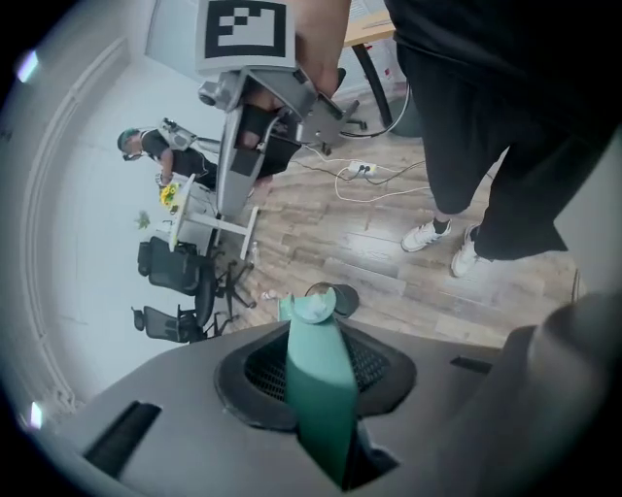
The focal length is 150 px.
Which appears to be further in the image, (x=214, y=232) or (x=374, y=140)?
(x=214, y=232)

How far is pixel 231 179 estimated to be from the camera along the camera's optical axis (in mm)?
109

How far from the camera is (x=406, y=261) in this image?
0.700 meters

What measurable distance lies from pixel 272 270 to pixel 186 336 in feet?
4.643

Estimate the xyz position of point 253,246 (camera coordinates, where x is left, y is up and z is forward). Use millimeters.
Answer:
(581, 20, 1394)

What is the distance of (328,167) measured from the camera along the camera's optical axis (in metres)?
1.112

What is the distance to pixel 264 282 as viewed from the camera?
4.166 ft

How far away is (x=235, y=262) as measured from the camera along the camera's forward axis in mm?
1604

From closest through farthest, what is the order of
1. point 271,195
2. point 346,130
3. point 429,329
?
1. point 429,329
2. point 346,130
3. point 271,195

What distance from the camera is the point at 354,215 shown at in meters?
0.918

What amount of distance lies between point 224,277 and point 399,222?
6.541ft

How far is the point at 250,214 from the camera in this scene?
163.8 cm

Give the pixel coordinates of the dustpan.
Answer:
(308, 309)

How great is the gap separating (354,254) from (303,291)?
44.4cm

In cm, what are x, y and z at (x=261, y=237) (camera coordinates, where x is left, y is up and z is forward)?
(49.6, 10.8, 141.3)

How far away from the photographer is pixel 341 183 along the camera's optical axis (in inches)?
39.89

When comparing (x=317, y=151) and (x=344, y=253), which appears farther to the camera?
(x=317, y=151)

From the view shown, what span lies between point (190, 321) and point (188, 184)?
4.577ft
